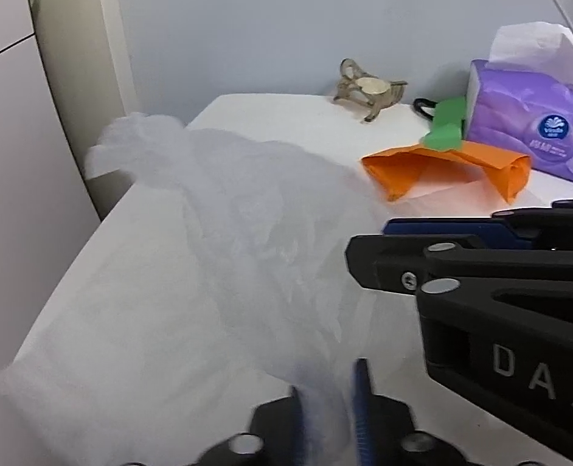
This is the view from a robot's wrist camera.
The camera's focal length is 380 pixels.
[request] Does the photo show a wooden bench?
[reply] nope
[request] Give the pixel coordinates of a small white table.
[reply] (286, 121)
